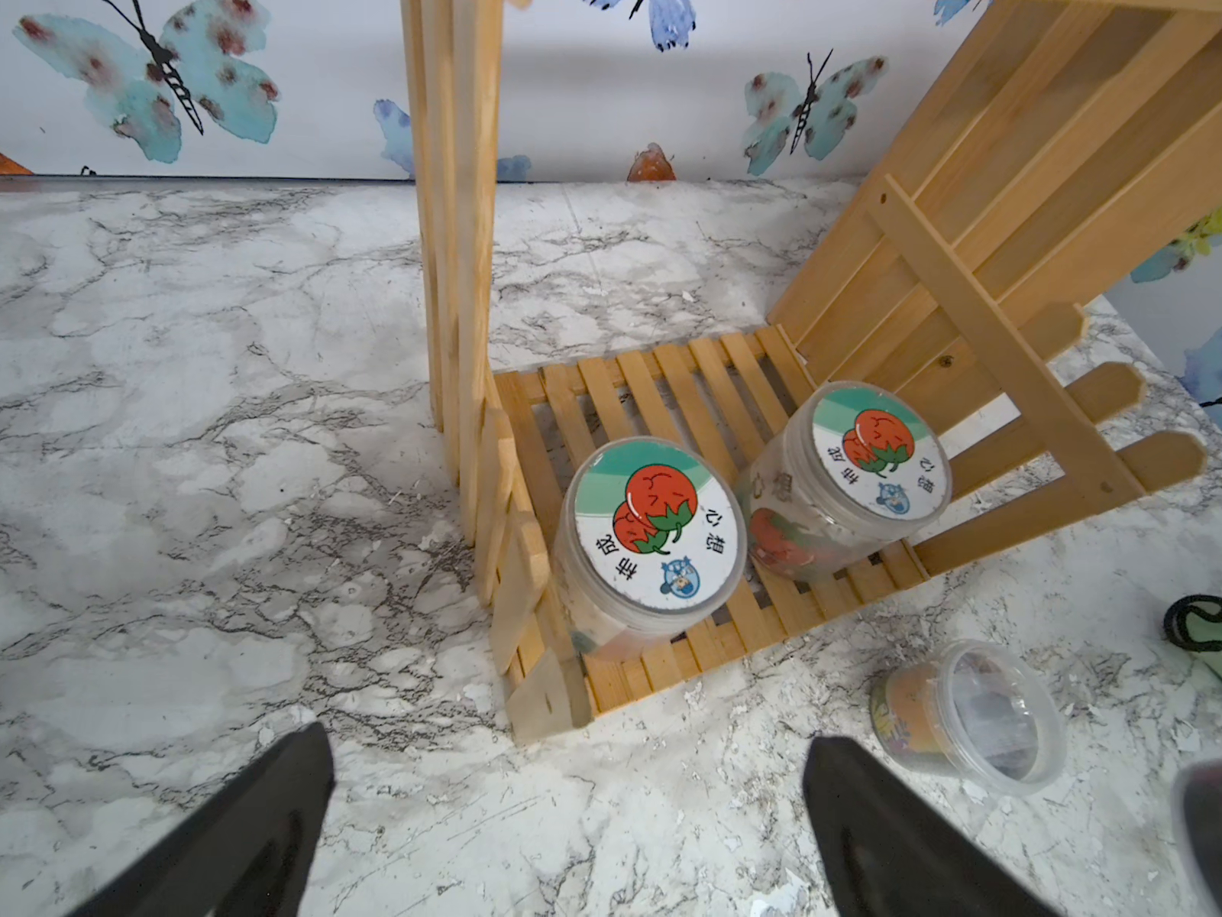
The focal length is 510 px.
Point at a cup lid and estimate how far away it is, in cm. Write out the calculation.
Location: (658, 529)
Edges: (641, 437), (675, 614)
Apparent span = √((675 - 641)² + (614 - 437)²) = 180 px
Real span ≈ 7.7 cm
Depth = focal length · real span / apparent span = 510 · 7.7 / 180 = 21.8 cm
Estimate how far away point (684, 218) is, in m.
0.496
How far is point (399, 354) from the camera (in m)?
0.367
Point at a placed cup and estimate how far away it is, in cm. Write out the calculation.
Location: (964, 714)
Edges: (954, 775), (989, 643)
Apparent span = √((989 - 954)² + (775 - 643)²) = 137 px
Real span ≈ 6.8 cm
Depth = focal length · real span / apparent span = 510 · 6.8 / 137 = 25.3 cm
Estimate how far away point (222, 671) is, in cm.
26.3
